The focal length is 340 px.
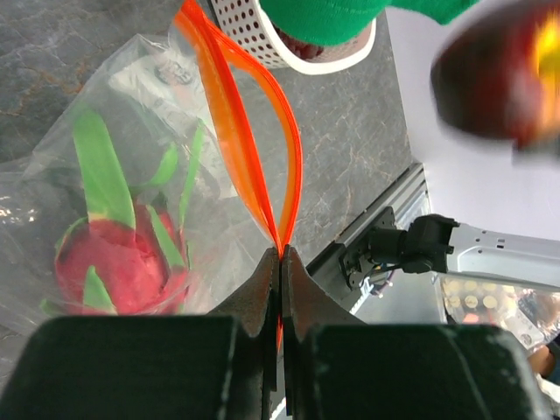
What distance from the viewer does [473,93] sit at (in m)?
0.167

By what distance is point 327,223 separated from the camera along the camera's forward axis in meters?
0.543

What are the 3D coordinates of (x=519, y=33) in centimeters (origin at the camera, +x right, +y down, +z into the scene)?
(10.5, -7.9, 15.2)

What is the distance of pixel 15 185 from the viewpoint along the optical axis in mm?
250

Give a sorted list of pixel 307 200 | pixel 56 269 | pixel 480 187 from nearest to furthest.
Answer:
pixel 56 269
pixel 307 200
pixel 480 187

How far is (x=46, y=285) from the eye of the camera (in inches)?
10.40

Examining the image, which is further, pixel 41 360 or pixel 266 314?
pixel 266 314

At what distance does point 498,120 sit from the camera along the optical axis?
167 millimetres

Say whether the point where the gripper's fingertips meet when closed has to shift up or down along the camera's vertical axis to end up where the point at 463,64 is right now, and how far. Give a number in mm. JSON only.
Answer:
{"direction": "up", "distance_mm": 90}

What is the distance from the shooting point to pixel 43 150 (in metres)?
0.262

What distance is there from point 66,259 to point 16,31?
0.172 meters

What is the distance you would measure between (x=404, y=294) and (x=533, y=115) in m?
0.656

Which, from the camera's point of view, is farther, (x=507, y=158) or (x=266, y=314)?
(x=507, y=158)

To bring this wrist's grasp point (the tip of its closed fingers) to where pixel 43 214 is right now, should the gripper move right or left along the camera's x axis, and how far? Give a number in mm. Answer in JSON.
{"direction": "left", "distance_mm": 185}

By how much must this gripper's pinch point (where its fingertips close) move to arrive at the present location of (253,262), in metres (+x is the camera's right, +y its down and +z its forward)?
(-0.035, 0.041, 0.247)

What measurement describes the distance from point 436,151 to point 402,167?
113 millimetres

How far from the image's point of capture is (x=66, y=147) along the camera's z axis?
27.3 centimetres

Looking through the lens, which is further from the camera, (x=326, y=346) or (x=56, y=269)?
(x=56, y=269)

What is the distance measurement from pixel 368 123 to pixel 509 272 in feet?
1.100

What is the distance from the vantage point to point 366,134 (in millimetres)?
630

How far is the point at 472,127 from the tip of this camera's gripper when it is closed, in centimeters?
12.1

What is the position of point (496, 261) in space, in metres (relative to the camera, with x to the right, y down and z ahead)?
(0.301, 0.071, 0.483)

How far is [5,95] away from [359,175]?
1.633ft

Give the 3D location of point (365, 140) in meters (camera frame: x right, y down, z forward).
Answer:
(0.147, -0.130, 0.628)

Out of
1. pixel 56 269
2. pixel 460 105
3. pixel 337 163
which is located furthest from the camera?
pixel 337 163

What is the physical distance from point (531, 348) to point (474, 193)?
40.5 centimetres

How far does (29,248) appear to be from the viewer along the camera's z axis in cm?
25.7
